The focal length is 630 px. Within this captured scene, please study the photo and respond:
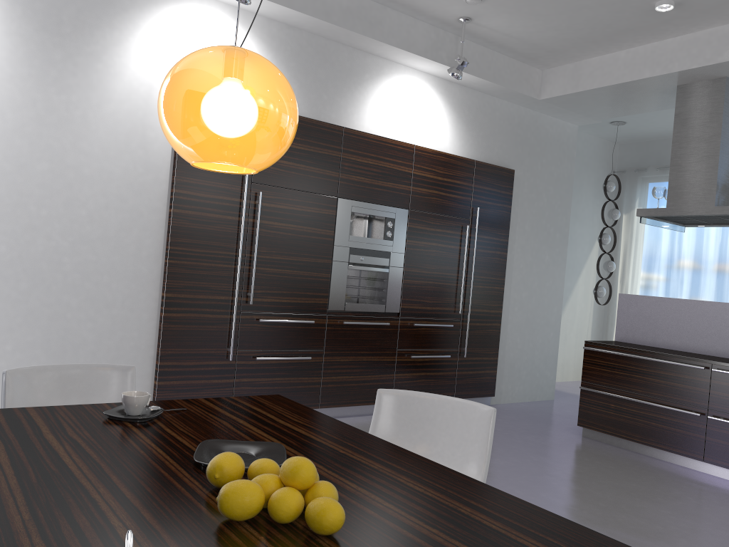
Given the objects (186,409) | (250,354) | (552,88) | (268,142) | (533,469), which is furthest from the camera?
(552,88)

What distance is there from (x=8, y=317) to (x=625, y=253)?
7862mm

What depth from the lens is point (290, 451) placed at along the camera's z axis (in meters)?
1.73

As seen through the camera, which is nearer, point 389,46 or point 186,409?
point 186,409

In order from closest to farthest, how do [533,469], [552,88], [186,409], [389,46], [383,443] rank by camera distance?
[383,443], [186,409], [533,469], [389,46], [552,88]

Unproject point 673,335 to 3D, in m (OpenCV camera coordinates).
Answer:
(2.67, 0.54, 5.47)

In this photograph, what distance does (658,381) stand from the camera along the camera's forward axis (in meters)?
5.06

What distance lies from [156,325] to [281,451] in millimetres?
3156

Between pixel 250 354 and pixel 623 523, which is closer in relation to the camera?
pixel 623 523

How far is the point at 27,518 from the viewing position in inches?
45.8

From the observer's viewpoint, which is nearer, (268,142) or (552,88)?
(268,142)

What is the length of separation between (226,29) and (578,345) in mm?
6586

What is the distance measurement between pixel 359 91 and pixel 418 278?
1.78 meters

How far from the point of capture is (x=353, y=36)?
5.17 metres

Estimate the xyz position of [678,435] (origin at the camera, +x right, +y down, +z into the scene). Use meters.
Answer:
(2.44, 1.26, 4.90)

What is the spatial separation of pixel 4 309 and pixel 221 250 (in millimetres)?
1473

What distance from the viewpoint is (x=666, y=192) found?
234 inches

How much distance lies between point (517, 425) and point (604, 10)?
11.8ft

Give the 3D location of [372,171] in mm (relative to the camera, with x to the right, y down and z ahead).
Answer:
(72, -898, 5548)

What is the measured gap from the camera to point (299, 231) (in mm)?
5146

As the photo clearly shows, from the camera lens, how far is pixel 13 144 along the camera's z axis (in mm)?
3960

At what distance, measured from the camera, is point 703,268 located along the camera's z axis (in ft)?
26.9

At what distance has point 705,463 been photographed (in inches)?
188
